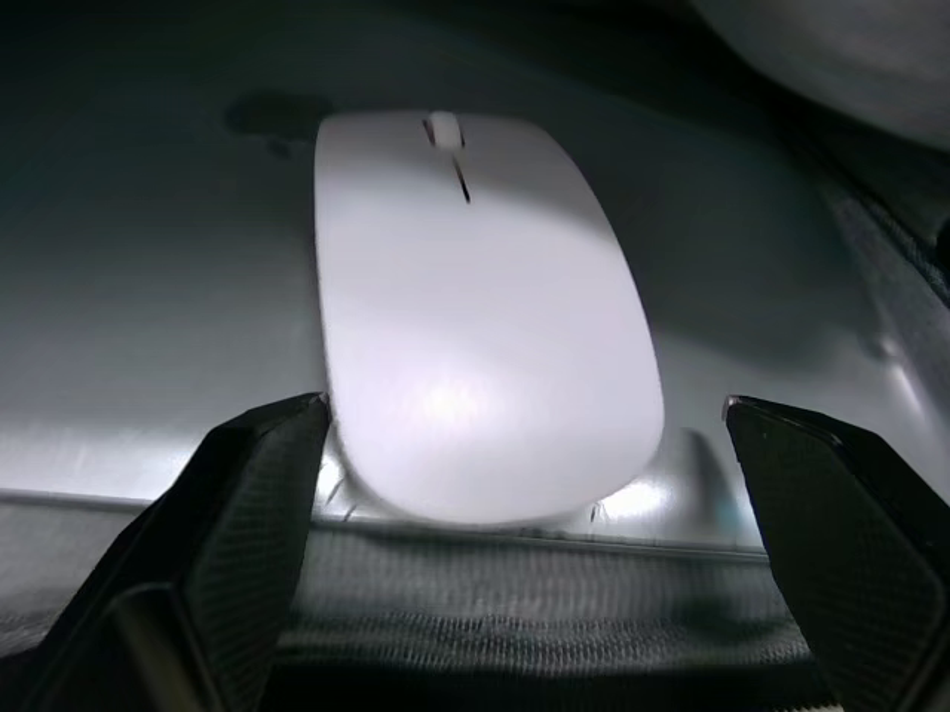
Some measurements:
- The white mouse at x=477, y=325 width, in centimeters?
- 5.9 centimeters
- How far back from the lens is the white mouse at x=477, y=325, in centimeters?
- 10.2 centimeters
